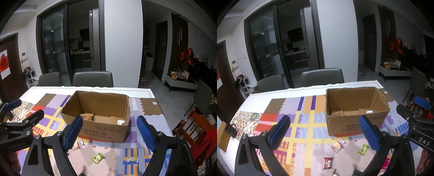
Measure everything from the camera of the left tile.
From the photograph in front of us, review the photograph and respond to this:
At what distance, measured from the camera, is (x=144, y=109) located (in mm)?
470

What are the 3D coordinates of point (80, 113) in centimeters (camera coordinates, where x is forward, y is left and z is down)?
(41.2, 15.3, 10.8)

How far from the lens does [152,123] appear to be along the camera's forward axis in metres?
0.379

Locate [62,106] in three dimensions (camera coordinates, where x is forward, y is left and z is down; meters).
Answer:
(0.497, 0.317, 0.091)

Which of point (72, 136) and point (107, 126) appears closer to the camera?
point (72, 136)

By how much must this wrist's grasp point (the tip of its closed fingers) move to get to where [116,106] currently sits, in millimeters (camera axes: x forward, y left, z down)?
(246, -28, 24)

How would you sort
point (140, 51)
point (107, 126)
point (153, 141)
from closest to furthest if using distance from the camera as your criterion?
1. point (153, 141)
2. point (107, 126)
3. point (140, 51)

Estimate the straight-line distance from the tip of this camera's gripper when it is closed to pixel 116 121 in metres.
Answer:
0.283

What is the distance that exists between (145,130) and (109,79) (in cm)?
63.8

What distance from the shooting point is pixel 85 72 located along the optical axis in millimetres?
722

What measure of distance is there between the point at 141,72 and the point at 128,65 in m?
1.985

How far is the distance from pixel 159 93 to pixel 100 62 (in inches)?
63.01

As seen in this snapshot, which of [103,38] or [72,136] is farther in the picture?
[103,38]

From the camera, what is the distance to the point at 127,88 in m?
0.668

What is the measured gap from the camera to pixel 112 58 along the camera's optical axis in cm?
126.9

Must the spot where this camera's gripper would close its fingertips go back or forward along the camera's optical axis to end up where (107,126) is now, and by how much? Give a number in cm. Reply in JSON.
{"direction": "forward", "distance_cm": 10.2}

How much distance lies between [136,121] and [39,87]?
107.6 centimetres

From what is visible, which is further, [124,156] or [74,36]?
[74,36]

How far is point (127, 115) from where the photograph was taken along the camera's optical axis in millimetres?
252

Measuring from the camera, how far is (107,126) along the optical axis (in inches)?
8.98

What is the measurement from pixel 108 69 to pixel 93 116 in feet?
3.592

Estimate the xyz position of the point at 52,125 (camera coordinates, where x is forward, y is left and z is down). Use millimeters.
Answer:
(365, 319, 180)

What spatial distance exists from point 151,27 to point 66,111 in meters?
3.975

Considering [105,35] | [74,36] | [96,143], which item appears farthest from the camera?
[74,36]

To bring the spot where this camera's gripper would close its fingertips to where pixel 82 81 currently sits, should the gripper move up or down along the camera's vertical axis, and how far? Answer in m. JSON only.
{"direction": "up", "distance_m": 0.145}

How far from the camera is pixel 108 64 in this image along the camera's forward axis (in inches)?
52.25

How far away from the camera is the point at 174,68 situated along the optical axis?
182.2 centimetres
